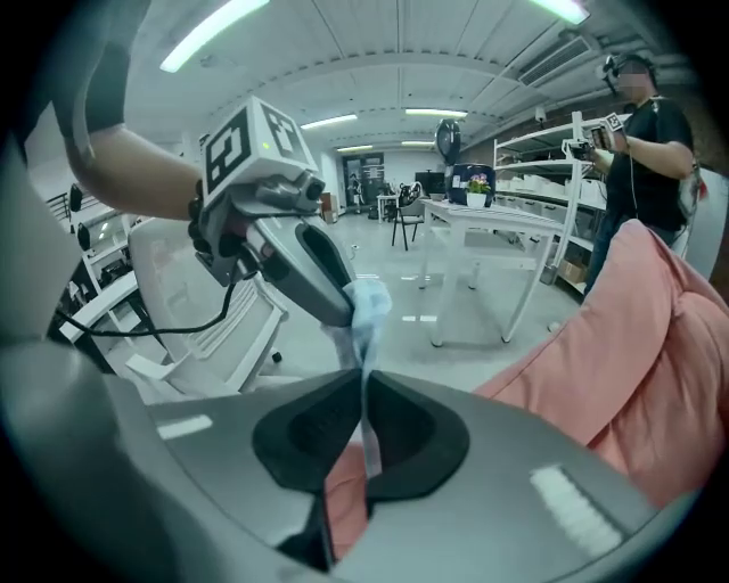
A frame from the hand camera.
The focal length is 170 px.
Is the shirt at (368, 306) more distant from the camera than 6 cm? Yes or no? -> yes
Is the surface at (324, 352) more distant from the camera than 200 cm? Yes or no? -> no
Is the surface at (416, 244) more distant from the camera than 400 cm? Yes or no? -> no
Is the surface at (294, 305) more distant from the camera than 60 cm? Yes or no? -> yes
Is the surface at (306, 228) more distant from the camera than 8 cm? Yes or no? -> yes
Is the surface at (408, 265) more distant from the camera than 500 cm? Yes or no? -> no
